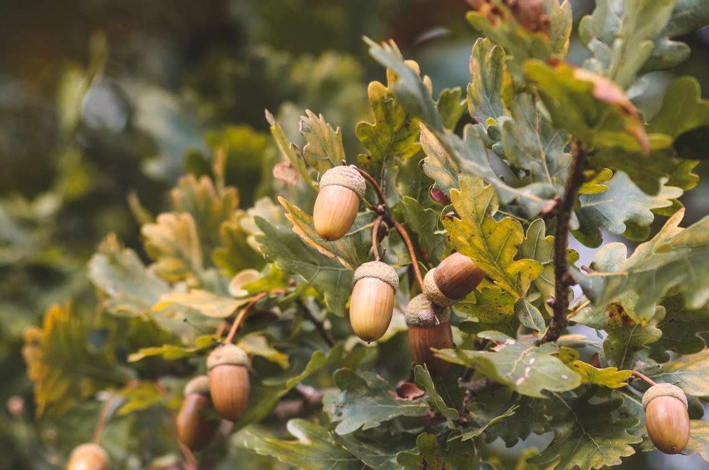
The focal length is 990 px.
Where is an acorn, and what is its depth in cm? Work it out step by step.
Position in the image: (229, 381)
Opposite edges: (226, 343), (232, 420)
Span in the image = √((232 - 226)² + (420 - 343)²) = 77 px
True span ≈ 3.3 cm
Distance = focal length · true span / span in the image = 990 · 3.3 / 77 = 42.4 cm
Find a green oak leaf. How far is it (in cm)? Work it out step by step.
Position in the image: (518, 365)
Opposite edges: (436, 352), (579, 379)
Span in the image = √((579 - 436)² + (379 - 352)²) = 146 px
True span ≈ 4.8 cm
Distance = focal length · true span / span in the image = 990 · 4.8 / 146 = 32.5 cm
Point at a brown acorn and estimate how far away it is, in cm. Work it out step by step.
Position in the image: (428, 333)
Opposite edges: (421, 293), (436, 377)
Span in the image = √((436 - 421)² + (377 - 293)²) = 85 px
True span ≈ 3.2 cm
Distance = focal length · true span / span in the image = 990 · 3.2 / 85 = 37.3 cm
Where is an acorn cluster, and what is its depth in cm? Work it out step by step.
Position in the image: (386, 278)
Opposite edges: (319, 183), (449, 364)
Span in the image = √((449 - 319)² + (364 - 183)²) = 223 px
True span ≈ 8.2 cm
Distance = focal length · true span / span in the image = 990 · 8.2 / 223 = 36.4 cm
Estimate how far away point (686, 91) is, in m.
0.313
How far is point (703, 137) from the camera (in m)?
0.319
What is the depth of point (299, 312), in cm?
45.2
